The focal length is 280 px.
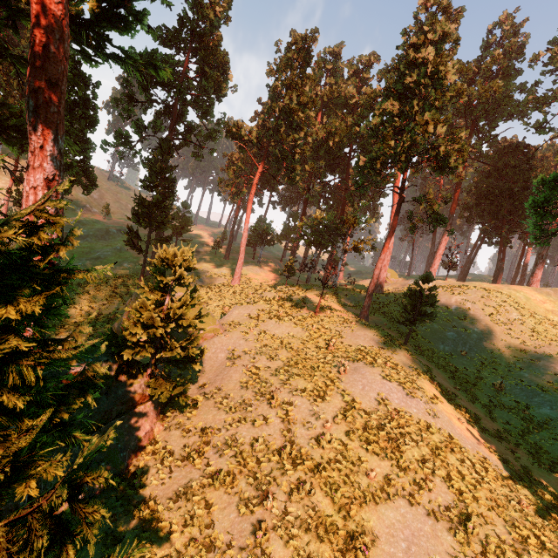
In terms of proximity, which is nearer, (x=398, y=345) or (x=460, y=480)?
(x=460, y=480)

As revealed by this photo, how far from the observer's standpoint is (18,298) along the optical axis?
3.62 metres

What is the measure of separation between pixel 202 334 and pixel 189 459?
29.8 ft

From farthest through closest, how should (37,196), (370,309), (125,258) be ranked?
(125,258) → (370,309) → (37,196)

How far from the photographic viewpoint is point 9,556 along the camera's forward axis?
110 inches

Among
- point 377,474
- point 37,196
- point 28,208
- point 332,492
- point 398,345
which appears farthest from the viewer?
point 398,345

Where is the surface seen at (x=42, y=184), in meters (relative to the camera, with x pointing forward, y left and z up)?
(11.37, 9.64, 3.85)

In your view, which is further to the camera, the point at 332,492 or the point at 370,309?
the point at 370,309

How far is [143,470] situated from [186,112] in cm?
3839

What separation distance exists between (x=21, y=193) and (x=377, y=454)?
41.0 metres

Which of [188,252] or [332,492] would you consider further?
[188,252]

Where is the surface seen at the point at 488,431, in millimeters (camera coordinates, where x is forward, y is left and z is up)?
(15984, -12013, -8716)

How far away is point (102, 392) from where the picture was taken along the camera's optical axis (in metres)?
11.5

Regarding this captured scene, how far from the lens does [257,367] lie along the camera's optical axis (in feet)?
53.1

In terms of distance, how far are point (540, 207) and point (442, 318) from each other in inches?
652

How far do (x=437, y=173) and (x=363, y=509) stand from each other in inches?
917

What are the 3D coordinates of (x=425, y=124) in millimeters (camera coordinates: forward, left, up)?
(20391, -10673, 11310)

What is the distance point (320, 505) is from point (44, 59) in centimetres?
1877

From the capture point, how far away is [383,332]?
2097 cm

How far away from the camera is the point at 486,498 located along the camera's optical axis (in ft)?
35.5

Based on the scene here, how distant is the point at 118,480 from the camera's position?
10594 millimetres

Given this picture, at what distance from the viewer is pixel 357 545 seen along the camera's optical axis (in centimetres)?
872

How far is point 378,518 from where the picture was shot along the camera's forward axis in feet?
31.1
